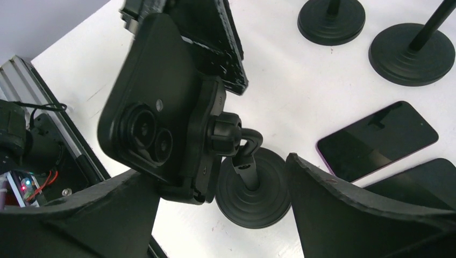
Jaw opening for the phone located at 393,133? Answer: ~0.071 meters.
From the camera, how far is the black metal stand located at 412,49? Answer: ~0.349 meters.
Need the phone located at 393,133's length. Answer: ~0.148 meters.
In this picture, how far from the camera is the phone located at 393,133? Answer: ~0.318 meters.
